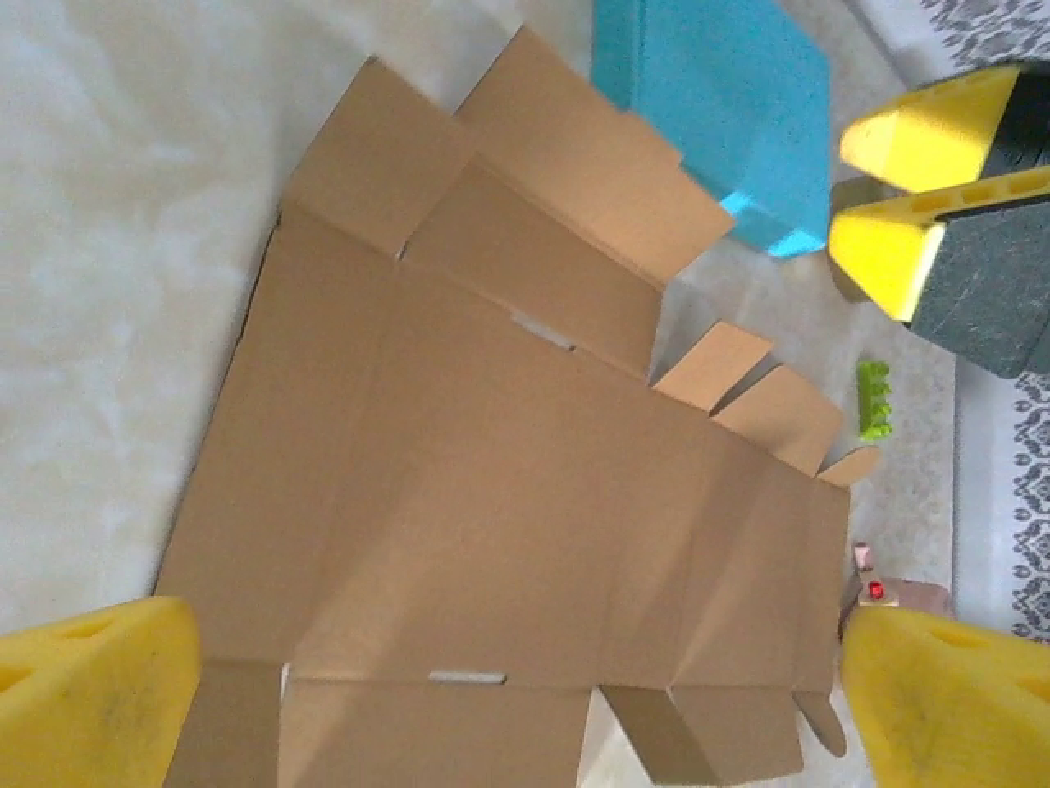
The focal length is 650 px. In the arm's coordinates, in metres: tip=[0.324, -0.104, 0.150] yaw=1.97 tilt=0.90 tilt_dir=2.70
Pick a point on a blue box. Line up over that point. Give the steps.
Blue box: at (724, 74)
Going straight down, the gripper lands at: (209, 541)
Error right in the image: about 0.230 m
Error up in the image: about 0.227 m
Image right, in the arm's axes = (cos(yaw), sin(yaw)) = (cos(1.97), sin(1.97)) = (-0.389, 0.921)
Image up, in the arm's axes = (-sin(yaw), cos(yaw)) = (-0.921, -0.389)
Move = error right * image right + error up * image up = 0.230 * (-0.389, 0.921) + 0.227 * (-0.921, -0.389) = (-0.299, 0.124) m
New position = tip + move = (0.324, -0.104) + (-0.299, 0.124) = (0.025, 0.020) m
Length of the move = sqrt((-0.299)^2 + 0.124^2) = 0.324 m
Lined up before the move (within 0.02 m)? 0.324 >= 0.02, so no
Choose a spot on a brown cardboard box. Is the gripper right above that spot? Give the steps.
Brown cardboard box: at (450, 513)
Going straight down, the gripper lands at: (209, 541)
Error right in the image: about 0.088 m
Error up in the image: about 0.004 m
Image right, in the arm's axes = (cos(yaw), sin(yaw)) = (cos(1.97), sin(1.97)) = (-0.389, 0.921)
Image up, in the arm's axes = (-sin(yaw), cos(yaw)) = (-0.921, -0.389)
Move = error right * image right + error up * image up = 0.088 * (-0.389, 0.921) + 0.004 * (-0.921, -0.389) = (-0.038, 0.079) m
New position = tip + move = (0.324, -0.104) + (-0.038, 0.079) = (0.286, -0.025) m
Length of the move = sqrt((-0.038)^2 + 0.079^2) = 0.088 m
Lined up (within 0.02 m)? 0.088 >= 0.02, so no
